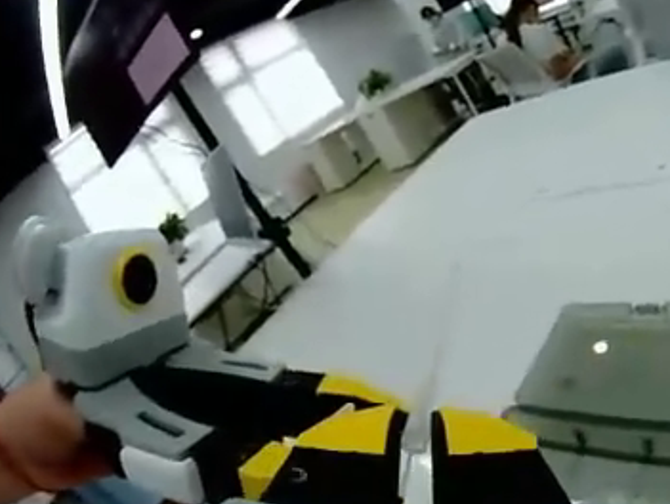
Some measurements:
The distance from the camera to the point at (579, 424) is 221 millimeters.
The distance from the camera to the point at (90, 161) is 4267 millimeters.
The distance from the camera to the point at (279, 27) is 5305 millimeters.
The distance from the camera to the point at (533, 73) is 1791 millimeters.
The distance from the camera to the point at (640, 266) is 324 millimeters.
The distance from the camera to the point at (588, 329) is 287 millimeters.
